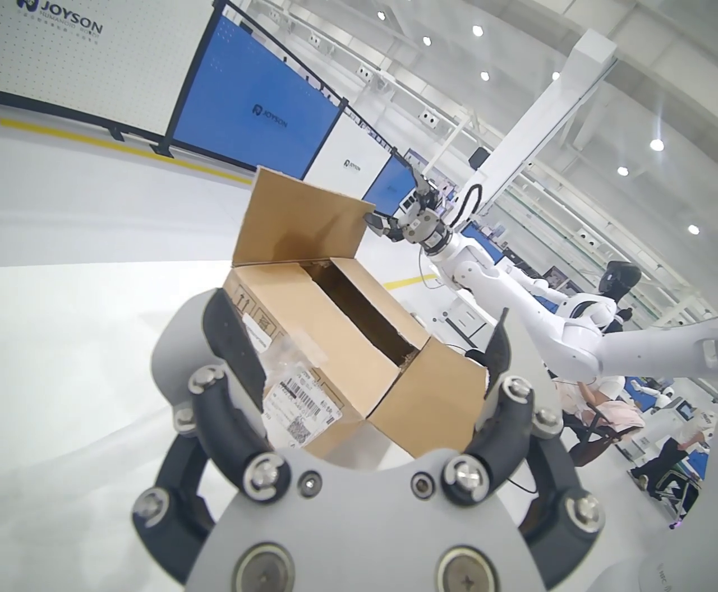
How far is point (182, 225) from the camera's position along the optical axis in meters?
1.534

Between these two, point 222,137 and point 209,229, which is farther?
point 222,137

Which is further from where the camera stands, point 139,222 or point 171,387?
point 139,222

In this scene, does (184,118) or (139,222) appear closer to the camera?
(139,222)

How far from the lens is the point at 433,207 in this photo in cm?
48.3

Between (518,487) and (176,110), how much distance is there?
3.517 metres

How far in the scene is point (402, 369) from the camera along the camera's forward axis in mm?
387

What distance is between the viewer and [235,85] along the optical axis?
76.56 inches

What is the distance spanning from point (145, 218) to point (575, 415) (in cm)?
328.3

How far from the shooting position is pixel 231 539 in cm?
4.7

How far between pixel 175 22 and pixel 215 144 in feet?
2.706

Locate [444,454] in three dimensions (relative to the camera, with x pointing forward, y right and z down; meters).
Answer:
(0.061, 0.018, 0.037)

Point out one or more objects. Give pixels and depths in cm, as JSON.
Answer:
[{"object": "box", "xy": [337, 335], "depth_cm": 34.3}]

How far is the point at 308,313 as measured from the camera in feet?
1.106

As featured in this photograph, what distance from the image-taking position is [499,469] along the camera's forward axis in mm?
62

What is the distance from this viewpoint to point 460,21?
4.612 m

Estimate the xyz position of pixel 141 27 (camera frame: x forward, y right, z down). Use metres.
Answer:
(1.384, -1.319, -1.575)

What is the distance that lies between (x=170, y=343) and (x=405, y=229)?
1.525ft
